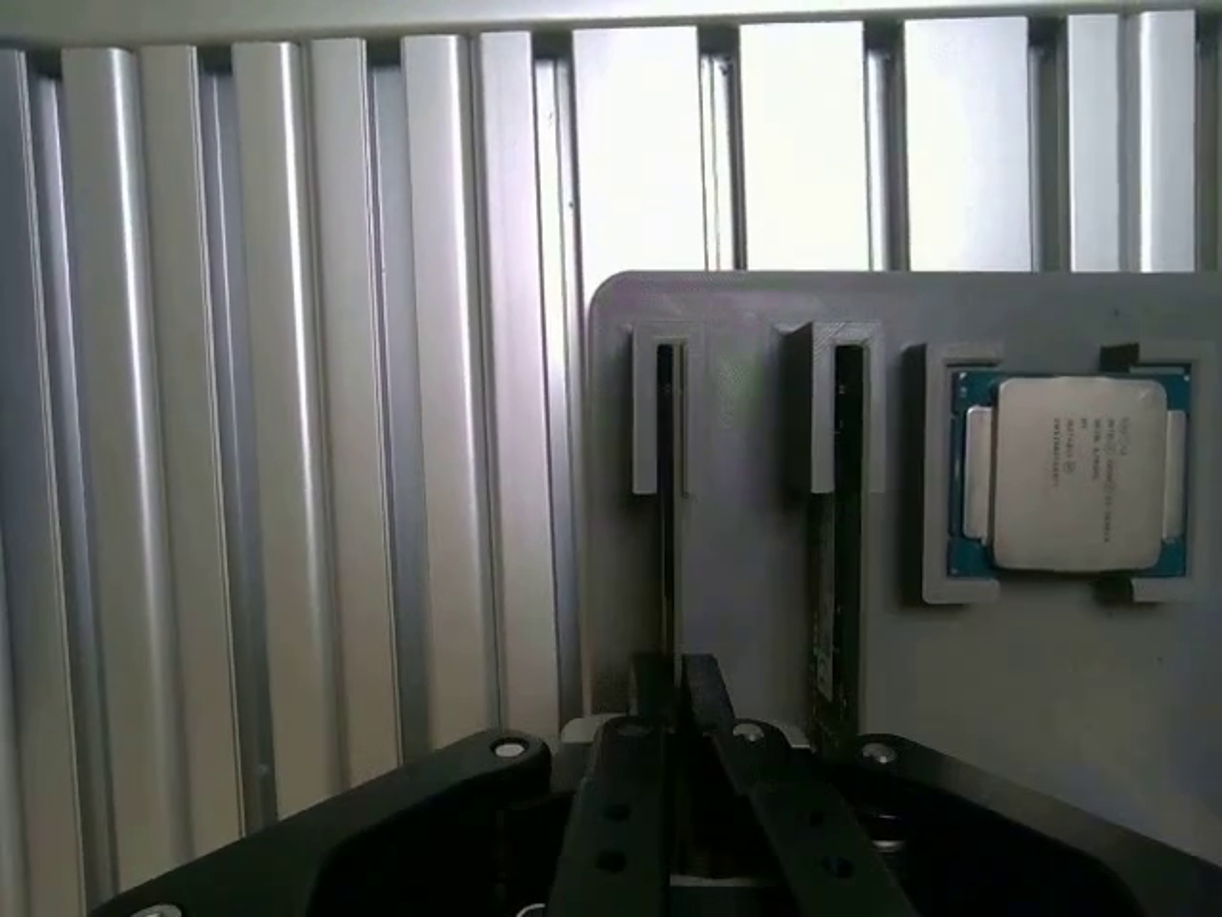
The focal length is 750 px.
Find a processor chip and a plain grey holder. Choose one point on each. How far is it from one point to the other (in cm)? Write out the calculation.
Processor chip: pixel (1079, 440), depth ≈ 16.1 cm
Plain grey holder: pixel (1148, 354), depth ≈ 16.4 cm
Difference across the image ≈ 2.5 cm
Depth difference = 16.4 − 16.1 = 0.3 cm
Total distance = √(difference across the image² + depth difference²) = √(2.5² + 0.3²) = 2.5 cm
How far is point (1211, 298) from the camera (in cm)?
17.5
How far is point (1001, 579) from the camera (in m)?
0.176
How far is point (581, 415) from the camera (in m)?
0.183
